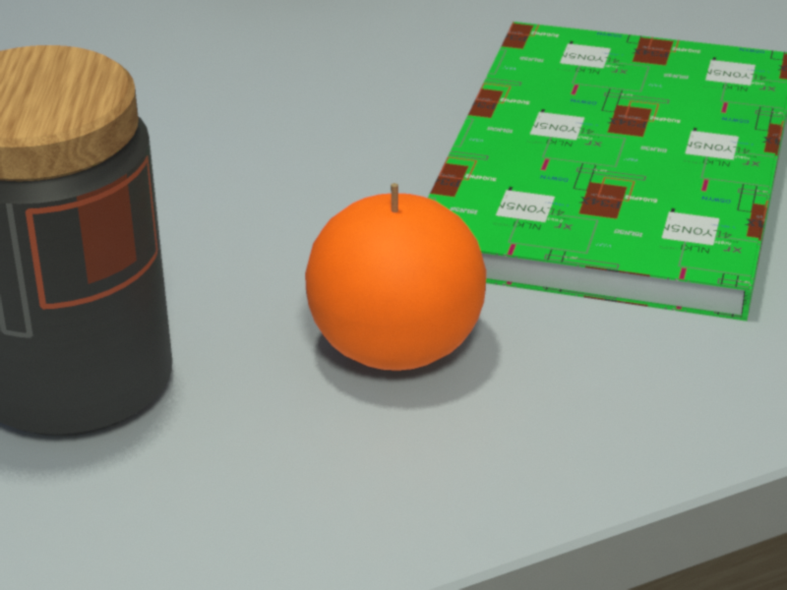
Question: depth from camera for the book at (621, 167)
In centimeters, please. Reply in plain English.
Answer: About 70.7 cm.

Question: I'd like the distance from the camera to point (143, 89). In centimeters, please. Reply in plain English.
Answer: I'd estimate 79.3 cm.

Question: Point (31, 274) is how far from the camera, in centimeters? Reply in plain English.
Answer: Its depth is about 55.3 cm.

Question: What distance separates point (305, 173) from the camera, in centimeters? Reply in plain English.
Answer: Roughly 73.3 cm from the viewpoint.

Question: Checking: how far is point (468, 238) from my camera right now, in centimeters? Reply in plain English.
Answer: Depth: 60.7 cm.

